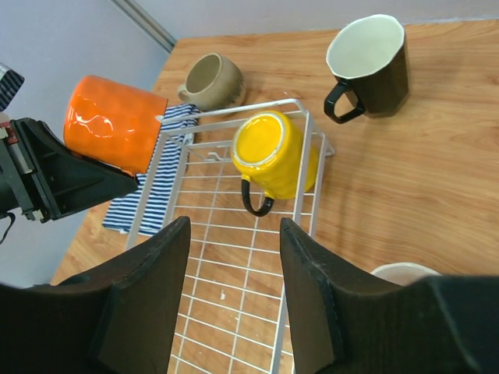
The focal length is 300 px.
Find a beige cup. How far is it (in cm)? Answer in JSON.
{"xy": [214, 86], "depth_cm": 50.6}
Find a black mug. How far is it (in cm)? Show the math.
Location: (366, 58)
Opposite edges: (361, 19), (367, 115)
Apparent span = √((367 − 361)² + (115 − 19)²) = 96 px
True span ≈ 11.4 cm
Distance from the camera = focal length × true span / apparent span = 300 × 11.4 / 96 = 35.6 cm
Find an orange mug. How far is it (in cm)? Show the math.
Location: (111, 125)
Opposite edges: (100, 161), (124, 85)
Apparent span = √((124 − 100)² + (161 − 85)²) = 80 px
True span ≈ 8.0 cm
Distance from the camera = focal length × true span / apparent span = 300 × 8.0 / 80 = 30.0 cm
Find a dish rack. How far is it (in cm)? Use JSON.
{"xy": [232, 325], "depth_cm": 42.6}
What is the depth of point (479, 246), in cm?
30.7
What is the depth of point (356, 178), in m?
0.404
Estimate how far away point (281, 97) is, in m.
0.530
